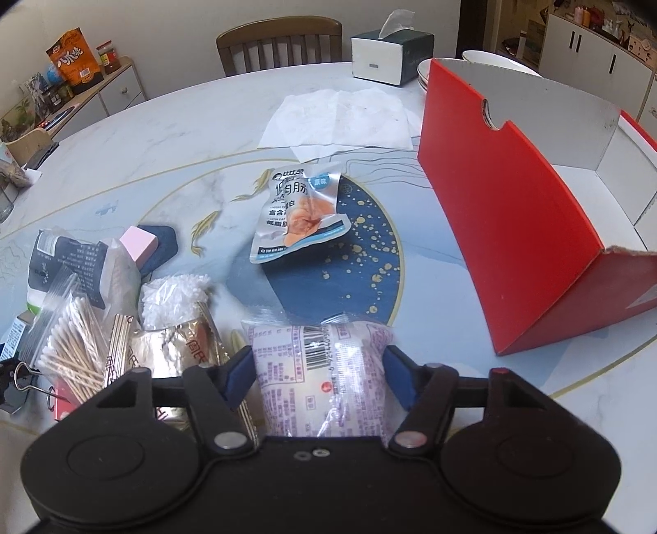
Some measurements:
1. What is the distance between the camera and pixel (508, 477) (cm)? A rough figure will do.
4 centimetres
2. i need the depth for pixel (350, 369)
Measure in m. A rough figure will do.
0.12 metres
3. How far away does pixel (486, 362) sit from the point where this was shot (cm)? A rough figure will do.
17 centimetres
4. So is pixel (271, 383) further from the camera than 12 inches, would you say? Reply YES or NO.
NO
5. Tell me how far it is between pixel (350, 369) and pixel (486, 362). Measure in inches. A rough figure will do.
4 inches
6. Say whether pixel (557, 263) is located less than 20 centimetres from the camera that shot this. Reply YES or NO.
YES
